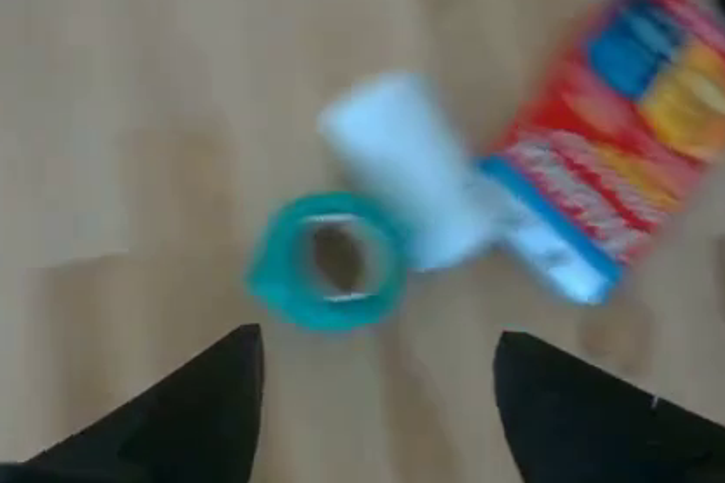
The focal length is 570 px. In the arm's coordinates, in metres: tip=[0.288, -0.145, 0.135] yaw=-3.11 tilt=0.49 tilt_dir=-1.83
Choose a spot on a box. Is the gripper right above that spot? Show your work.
Box: at (630, 132)
Where the gripper would land: (313, 334)
Error right in the picture ≈ 0.120 m
Error up in the picture ≈ 0.077 m
Picture right, in the arm's axes = (cos(yaw), sin(yaw)) = (cos(-3.11), sin(-3.11)) = (-1.000, -0.032)
Picture up, in the arm's axes = (-sin(yaw), cos(yaw)) = (0.032, -1.000)
Move = error right × picture right + error up × picture up = 0.120 × (-1.000, -0.032) + 0.077 × (0.032, -1.000) = (-0.118, -0.081) m
Goal = tip + move = (0.288, -0.145) + (-0.118, -0.081) = (0.170, -0.226) m
Distance to move = √((-0.118)² + (-0.081)²) = 0.143 m
Lined up (within 0.02 m)? 0.143 ≥ 0.02, so no
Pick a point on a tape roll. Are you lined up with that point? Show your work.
Tape roll: at (327, 261)
Where the gripper would land: (313, 334)
Error right in the picture ≈ 0.005 m
Error up in the picture ≈ 0.028 m
Picture right, in the arm's axes = (cos(yaw), sin(yaw)) = (cos(-3.11), sin(-3.11)) = (-1.000, -0.032)
Picture up, in the arm's axes = (-sin(yaw), cos(yaw)) = (0.032, -1.000)
Move = error right × picture right + error up × picture up = 0.005 × (-1.000, -0.032) + 0.028 × (0.032, -1.000) = (-0.004, -0.028) m
Goal = tip + move = (0.288, -0.145) + (-0.004, -0.028) = (0.284, -0.173) m
Distance to move = √((-0.004)² + (-0.028)²) = 0.028 m
Lined up (within 0.02 m)? 0.028 ≥ 0.02, so no
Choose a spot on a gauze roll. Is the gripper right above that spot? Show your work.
Gauze roll: at (402, 169)
Where the gripper would land: (313, 334)
Error right in the picture ≈ 0.027 m
Error up in the picture ≈ 0.057 m
Picture right, in the arm's axes = (cos(yaw), sin(yaw)) = (cos(-3.11), sin(-3.11)) = (-1.000, -0.032)
Picture up, in the arm's axes = (-sin(yaw), cos(yaw)) = (0.032, -1.000)
Move = error right × picture right + error up × picture up = 0.027 × (-1.000, -0.032) + 0.057 × (0.032, -1.000) = (-0.025, -0.058) m
Goal = tip + move = (0.288, -0.145) + (-0.025, -0.058) = (0.263, -0.203) m
Distance to move = √((-0.025)² + (-0.058)²) = 0.063 m
Lined up (within 0.02 m)? 0.063 ≥ 0.02, so no
